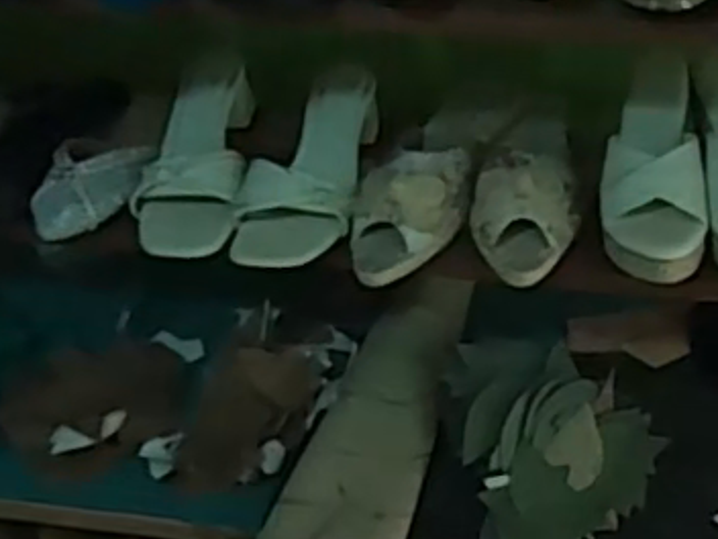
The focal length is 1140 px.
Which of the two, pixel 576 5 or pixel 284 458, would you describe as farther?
pixel 284 458

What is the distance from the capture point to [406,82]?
1196 millimetres

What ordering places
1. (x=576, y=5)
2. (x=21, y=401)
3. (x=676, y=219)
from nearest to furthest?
1. (x=576, y=5)
2. (x=676, y=219)
3. (x=21, y=401)

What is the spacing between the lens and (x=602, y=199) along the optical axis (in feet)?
2.911

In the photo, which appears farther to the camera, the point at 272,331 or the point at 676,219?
the point at 272,331

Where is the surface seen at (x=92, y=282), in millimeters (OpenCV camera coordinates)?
(-278, 15, 1249)

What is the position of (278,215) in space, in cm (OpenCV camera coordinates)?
(-6.6, -4.5, 97.2)

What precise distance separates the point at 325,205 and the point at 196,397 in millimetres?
299

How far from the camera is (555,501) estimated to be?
3.243 feet

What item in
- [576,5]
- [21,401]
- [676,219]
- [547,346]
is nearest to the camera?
[576,5]

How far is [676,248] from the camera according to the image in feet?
2.730

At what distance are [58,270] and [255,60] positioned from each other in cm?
32.8

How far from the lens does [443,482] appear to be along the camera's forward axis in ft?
3.328

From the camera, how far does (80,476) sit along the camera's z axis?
3.683 ft

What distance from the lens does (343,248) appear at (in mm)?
949

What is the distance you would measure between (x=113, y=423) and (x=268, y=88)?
1.162ft

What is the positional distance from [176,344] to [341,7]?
55.0 centimetres

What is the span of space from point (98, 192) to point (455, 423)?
370 millimetres

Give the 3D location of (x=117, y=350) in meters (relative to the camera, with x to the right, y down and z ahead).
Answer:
(-0.241, 0.082, 1.191)

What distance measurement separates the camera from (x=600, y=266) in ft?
2.966

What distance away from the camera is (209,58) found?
1.092 meters

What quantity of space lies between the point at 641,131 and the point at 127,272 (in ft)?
1.957
